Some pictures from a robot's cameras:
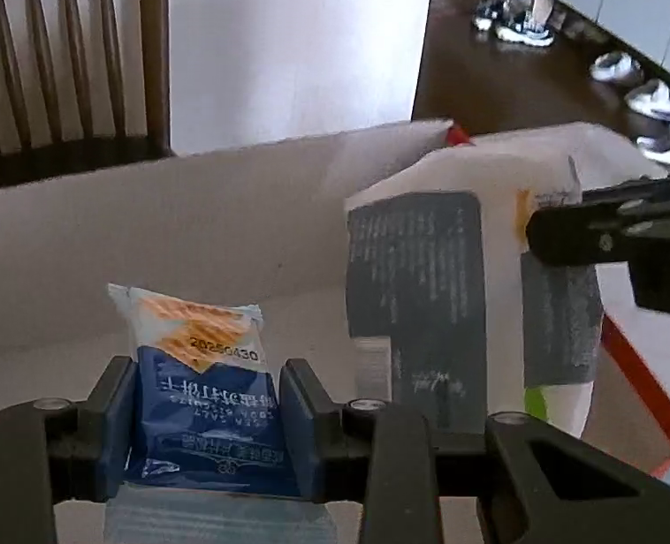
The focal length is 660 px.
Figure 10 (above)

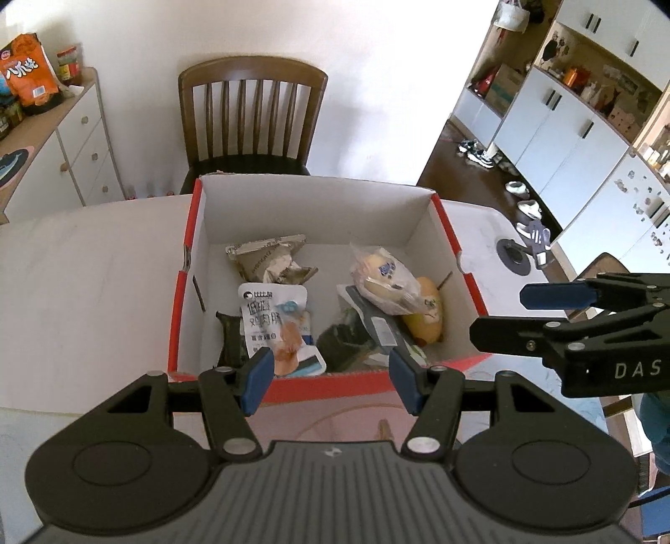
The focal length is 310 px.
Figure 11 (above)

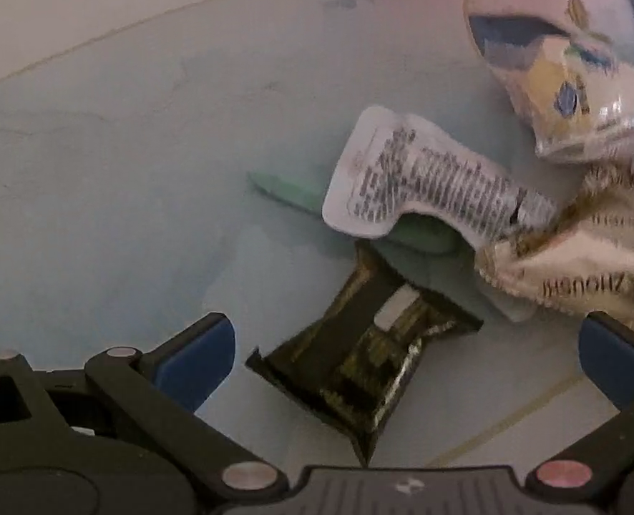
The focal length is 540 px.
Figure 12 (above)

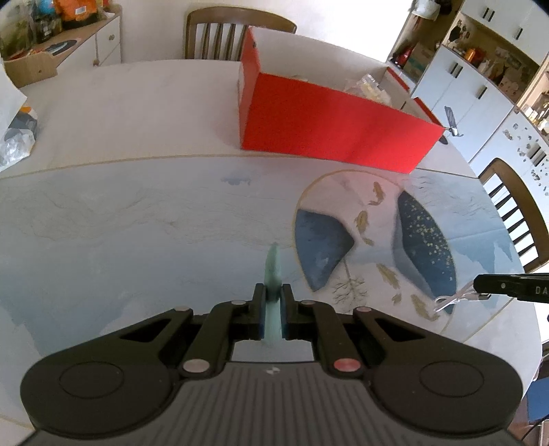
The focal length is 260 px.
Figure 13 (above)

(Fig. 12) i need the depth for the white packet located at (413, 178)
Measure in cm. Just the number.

23.0

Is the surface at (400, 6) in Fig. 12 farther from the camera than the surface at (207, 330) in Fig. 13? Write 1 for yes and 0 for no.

1

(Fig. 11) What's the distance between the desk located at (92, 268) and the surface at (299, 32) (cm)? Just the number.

84.5

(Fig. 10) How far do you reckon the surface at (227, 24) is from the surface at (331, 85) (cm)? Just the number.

24.9

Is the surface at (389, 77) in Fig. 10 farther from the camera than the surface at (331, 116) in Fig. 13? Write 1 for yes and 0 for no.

1

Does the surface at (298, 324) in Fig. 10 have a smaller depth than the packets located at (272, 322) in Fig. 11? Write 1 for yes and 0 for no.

0

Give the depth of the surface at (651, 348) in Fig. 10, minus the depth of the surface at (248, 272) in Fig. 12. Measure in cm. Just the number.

16.8

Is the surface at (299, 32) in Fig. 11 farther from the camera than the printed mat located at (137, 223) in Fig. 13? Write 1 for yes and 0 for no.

1

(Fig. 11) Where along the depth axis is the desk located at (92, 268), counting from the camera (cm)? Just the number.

36.0

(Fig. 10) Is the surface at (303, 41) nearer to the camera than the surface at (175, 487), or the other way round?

surface at (175, 487)

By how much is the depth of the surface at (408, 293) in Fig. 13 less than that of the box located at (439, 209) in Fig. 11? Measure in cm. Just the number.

10.9

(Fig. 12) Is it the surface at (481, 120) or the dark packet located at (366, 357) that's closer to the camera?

dark packet located at (366, 357)

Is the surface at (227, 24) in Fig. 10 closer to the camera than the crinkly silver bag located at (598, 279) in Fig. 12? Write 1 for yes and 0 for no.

0

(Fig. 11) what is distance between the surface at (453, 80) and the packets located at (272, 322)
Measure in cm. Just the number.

112.0

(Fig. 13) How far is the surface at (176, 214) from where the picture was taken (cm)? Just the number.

26.1

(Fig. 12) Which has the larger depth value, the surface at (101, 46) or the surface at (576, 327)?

surface at (101, 46)

